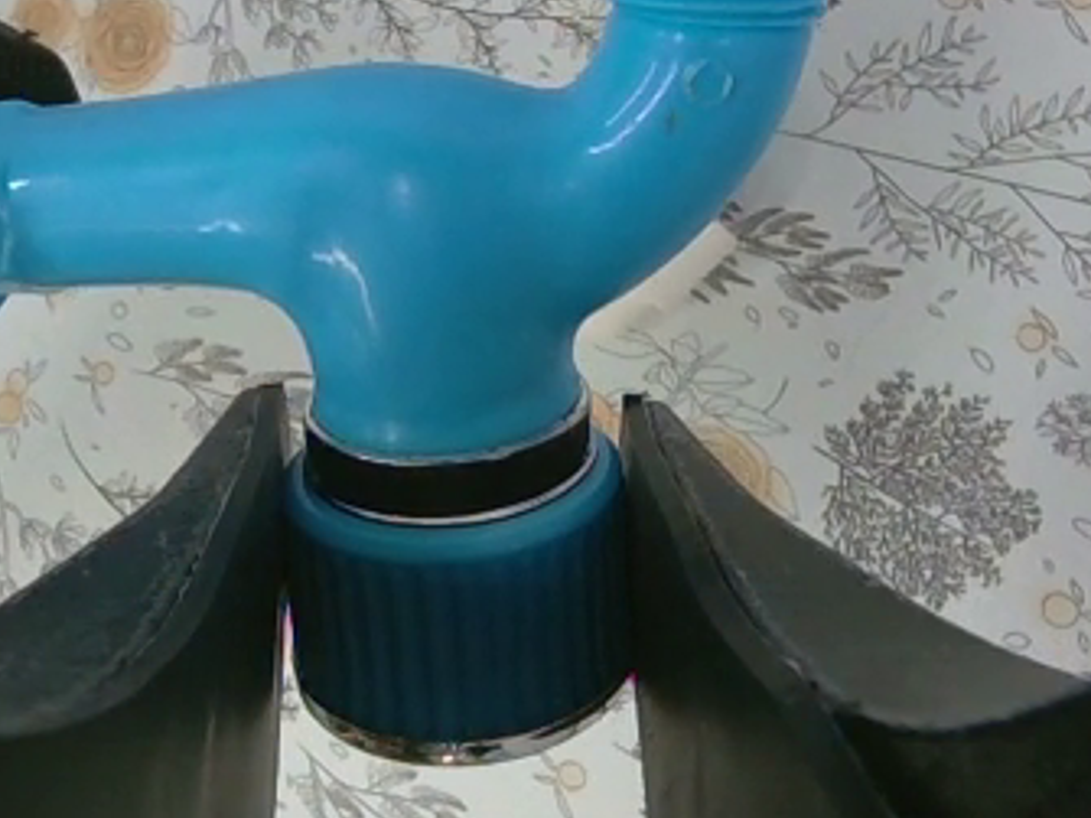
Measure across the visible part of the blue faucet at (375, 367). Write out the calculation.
Physical size ≈ 6.6 cm
Edges: (322, 70), (445, 756)
Size in pixels = √((445 − 322)² + (756 − 70)²) = 697 px
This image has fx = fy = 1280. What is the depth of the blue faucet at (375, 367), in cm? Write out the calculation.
Depth = focal length × physical size / size in pixels = 1280 × 6.6 / 697 = 12.1 cm
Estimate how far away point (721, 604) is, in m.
0.088
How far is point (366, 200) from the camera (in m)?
0.115
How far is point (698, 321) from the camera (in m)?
0.378
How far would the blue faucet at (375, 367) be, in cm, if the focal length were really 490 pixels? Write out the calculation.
Depth = focal length × physical size / size in pixels = 490 × 6.6 / 697 = 4.6 cm
